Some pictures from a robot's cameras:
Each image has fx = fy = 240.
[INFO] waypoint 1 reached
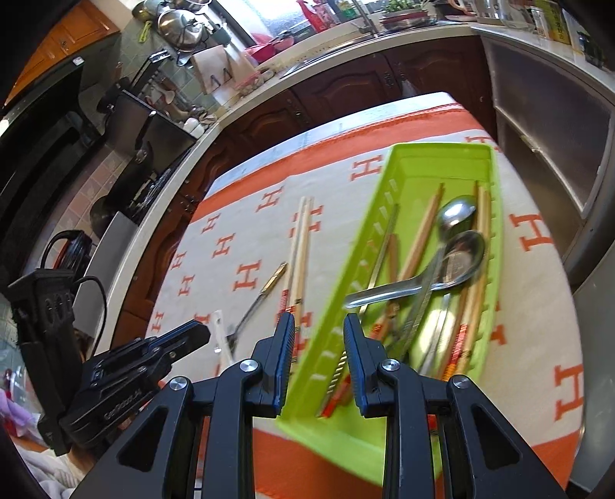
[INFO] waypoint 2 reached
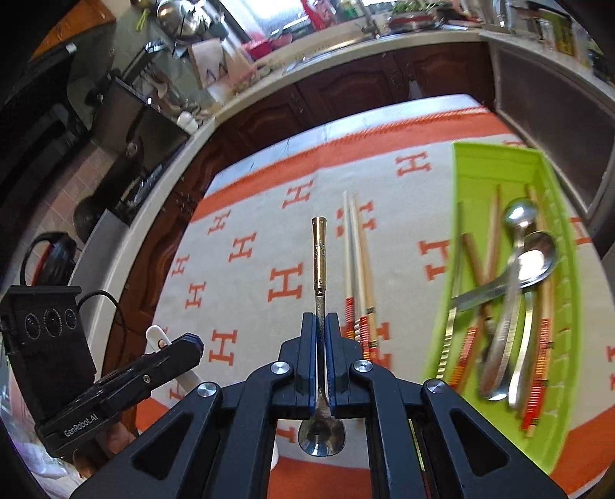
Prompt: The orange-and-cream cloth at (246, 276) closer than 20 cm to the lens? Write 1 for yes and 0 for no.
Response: 0

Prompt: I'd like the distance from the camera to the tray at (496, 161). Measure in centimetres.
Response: 19.0

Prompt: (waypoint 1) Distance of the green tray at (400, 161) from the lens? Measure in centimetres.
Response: 24.4

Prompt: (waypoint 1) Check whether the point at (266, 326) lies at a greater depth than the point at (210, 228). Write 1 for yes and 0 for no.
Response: 0

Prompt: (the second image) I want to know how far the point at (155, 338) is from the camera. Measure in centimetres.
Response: 11.4

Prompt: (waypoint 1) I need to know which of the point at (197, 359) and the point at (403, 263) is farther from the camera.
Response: point at (197, 359)

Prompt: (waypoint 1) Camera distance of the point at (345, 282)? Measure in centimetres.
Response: 18.2

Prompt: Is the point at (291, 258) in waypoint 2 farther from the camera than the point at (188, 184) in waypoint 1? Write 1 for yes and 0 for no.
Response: 0

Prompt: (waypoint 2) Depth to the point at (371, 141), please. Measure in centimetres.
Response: 34.5

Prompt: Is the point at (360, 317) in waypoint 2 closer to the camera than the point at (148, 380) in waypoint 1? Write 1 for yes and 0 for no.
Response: 0

